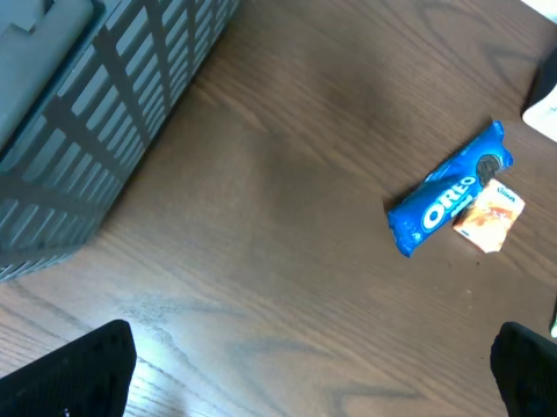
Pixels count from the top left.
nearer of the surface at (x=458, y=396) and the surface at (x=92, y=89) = surface at (x=92, y=89)
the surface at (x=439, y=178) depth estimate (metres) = 0.415
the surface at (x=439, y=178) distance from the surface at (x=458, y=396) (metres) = 0.247
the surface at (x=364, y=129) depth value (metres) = 0.428
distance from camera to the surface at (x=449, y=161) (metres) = 0.422
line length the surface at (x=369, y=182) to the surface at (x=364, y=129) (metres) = 0.063
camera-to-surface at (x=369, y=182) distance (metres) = 0.421
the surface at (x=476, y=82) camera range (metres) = 0.460
